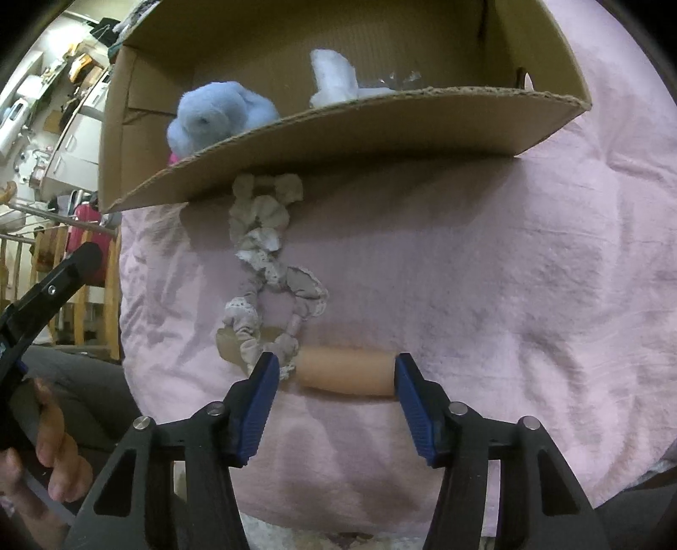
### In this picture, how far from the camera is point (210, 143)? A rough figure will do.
0.13 metres

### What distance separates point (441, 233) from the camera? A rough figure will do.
0.11 metres

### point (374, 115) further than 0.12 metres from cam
no

